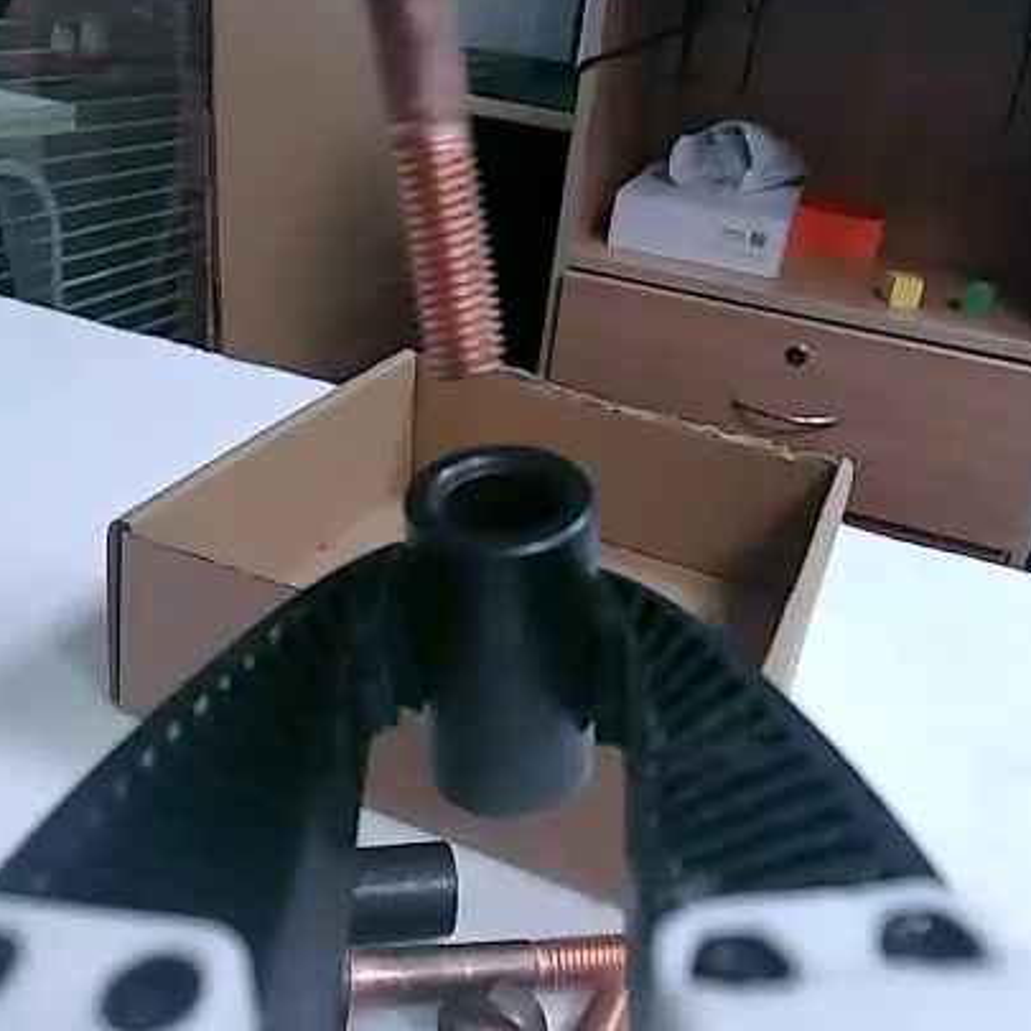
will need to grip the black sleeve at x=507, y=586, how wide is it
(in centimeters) 2.0 centimeters.
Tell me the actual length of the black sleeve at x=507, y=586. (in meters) 0.043 meters.
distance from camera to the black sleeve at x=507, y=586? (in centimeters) 11.8 centimeters.
